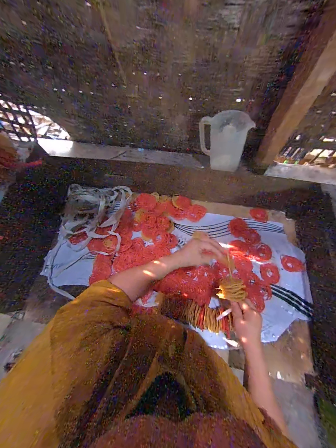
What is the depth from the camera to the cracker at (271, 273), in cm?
58.1
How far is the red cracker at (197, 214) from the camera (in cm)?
68.7
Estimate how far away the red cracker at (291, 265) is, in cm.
58.6
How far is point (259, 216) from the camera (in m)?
0.666
